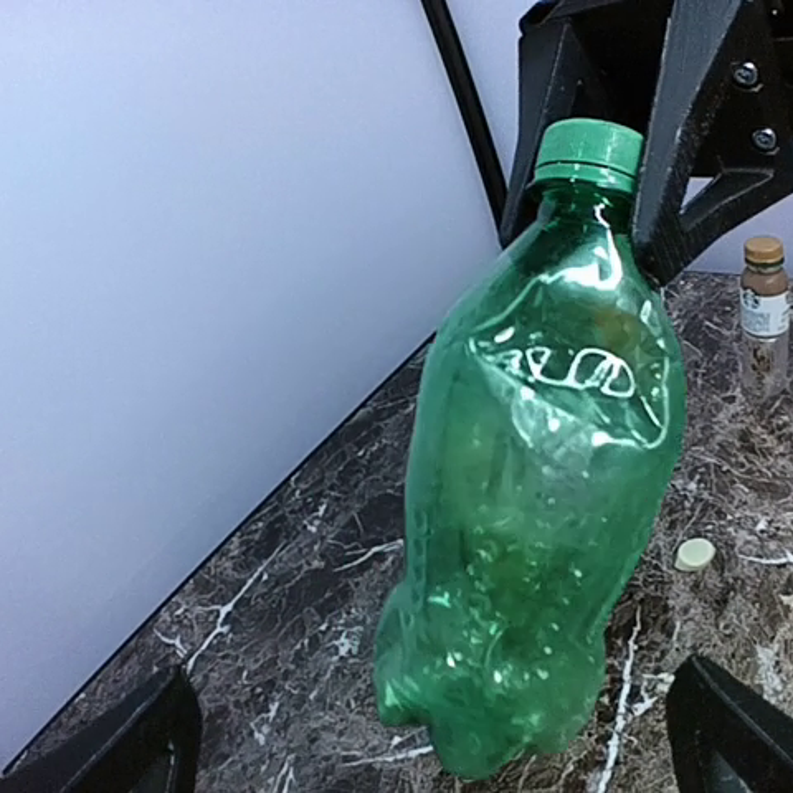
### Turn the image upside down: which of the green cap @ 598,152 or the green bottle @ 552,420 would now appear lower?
The green cap.

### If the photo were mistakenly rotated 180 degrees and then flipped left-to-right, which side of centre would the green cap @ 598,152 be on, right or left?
Right.

